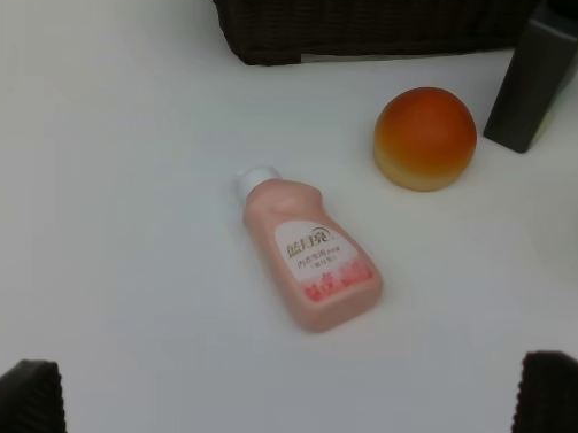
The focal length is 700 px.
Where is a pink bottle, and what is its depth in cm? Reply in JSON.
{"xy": [309, 267], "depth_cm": 40.5}
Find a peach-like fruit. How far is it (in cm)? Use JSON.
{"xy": [423, 139], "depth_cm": 44.8}
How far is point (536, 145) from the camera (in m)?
0.502
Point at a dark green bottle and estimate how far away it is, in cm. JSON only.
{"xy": [547, 67], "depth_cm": 43.1}
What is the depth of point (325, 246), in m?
0.414
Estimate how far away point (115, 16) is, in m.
0.577
